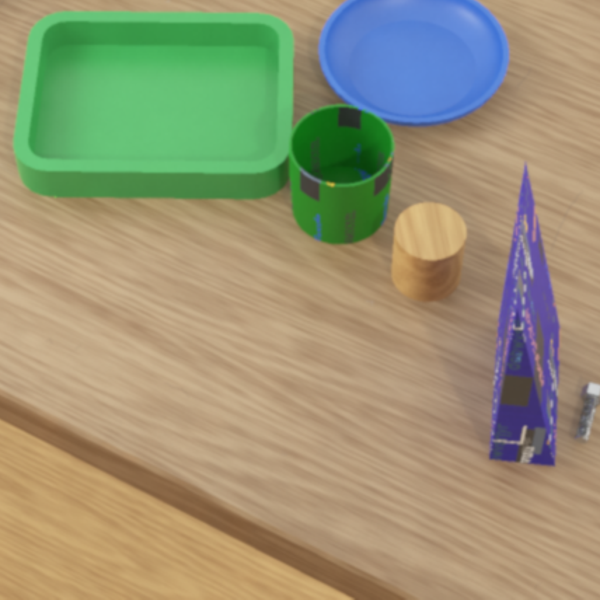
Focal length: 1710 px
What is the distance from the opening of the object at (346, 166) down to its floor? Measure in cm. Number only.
4.5

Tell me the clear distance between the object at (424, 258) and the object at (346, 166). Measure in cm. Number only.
1.6

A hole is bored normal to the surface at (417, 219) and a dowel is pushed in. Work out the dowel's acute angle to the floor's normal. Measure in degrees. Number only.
0

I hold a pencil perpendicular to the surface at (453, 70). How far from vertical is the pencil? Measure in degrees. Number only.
0

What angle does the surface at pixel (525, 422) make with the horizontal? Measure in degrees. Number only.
90

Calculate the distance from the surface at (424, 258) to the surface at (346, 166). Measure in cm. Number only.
9.1

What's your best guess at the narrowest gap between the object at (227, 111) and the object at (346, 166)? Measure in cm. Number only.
0.5

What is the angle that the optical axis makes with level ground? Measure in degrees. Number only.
56

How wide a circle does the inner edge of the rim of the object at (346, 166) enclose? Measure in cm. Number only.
4.8

